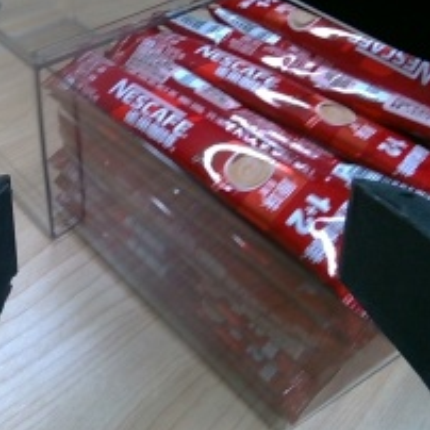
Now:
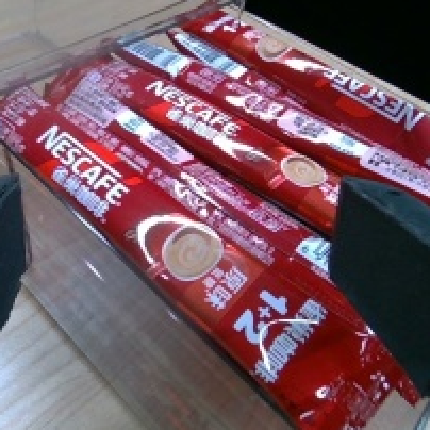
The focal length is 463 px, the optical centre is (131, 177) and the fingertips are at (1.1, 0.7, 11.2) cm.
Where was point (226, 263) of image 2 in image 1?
[278, 176]
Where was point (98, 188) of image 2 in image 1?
[166, 125]
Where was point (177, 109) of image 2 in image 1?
[224, 67]
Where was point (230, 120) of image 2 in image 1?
[271, 75]
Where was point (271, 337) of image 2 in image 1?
[316, 230]
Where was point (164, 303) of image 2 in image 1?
[227, 210]
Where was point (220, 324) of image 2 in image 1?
[274, 222]
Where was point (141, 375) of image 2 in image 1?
[195, 296]
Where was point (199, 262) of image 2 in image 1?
[255, 177]
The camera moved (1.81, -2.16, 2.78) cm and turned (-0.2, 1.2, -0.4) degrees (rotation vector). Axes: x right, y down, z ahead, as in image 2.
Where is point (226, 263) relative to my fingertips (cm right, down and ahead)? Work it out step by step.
Same point in image 1: (278, 176)
Lens distortion: small
With the camera's turn undone = (278, 176) rotated by (0.2, -1.2, 0.4) degrees = (267, 175)
Disparity in y = 175 - 263 = -88 px
Pixels from centre = 175 - 177 = -2 px
Depth = (focal length * move down - pixels from centre * move ahead) / disparity = (463 * (-2.16) - (-2) * 2.78) / (-88) = (-1000.08 - (-5.56)) / (-88) = -994.52 / (-88) = 11.3 cm
Right of the camera = (x - centre x) * depth / focal length = (226 - 131) * 11.3 / 463 = 2.3 cm
Down from the camera = (y - centre y) * depth / focal length = (263 - 177) * 11.3 / 463 = 2.1 cm
From the fingertips = (right, down, depth) - fingertips = (2.3, 2.1, 11.3) - (1.1, 0.7, 11.2) = (1.2, 1.4, 0.1) cm
Would the fingertips close on that exact spot? maybe
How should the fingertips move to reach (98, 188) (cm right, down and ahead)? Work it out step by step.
Same point in image 1: (166, 125)
Lens distortion: small
With the camera's turn undone = (166, 125) rotated by (0.2, -1.2, 0.4) degrees = (157, 124)
Disparity in y = 124 - 188 = -64 px
Pixels from centre = 124 - 177 = -53 px
Depth = (focal length * move down - pixels from centre * move ahead) / disparity = (463 * (-2.16) - (-53) * 2.78) / (-64) = (-1000.08 - (-147.34)) / (-64) = -852.74 / (-64) = 13.3 cm
Right of the camera = (x - centre x) * depth / focal length = (98 - 131) * 13.3 / 463 = -0.9 cm
Down from the camera = (y - centre y) * depth / focal length = (188 - 177) * 13.3 / 463 = 0.3 cm
From the fingertips = (right, down, depth) - fingertips = (-0.9, 0.3, 13.3) - (1.1, 0.7, 11.2) = (-2.0, -0.4, 2.1) cm
Would the fingertips close on that exact spot? no
